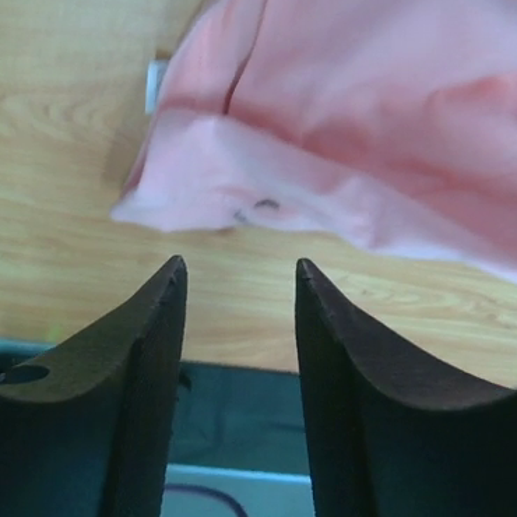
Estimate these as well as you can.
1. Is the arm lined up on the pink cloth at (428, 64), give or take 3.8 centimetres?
no
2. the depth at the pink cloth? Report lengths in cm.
24.9
